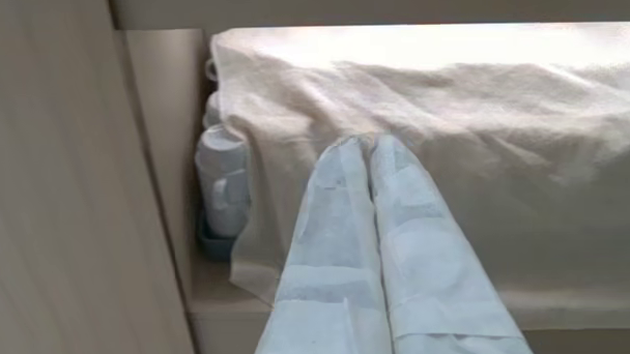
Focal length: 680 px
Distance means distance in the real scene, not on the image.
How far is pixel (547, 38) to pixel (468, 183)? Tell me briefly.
As the crow flies, pixel (547, 38) to pixel (468, 183) is 0.213 meters.
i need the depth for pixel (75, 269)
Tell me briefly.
Pixel (75, 269) lies at roughly 0.734 meters from the camera.
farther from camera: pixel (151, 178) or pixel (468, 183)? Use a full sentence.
Of the two, pixel (151, 178) and pixel (468, 183), the farther is pixel (468, 183).
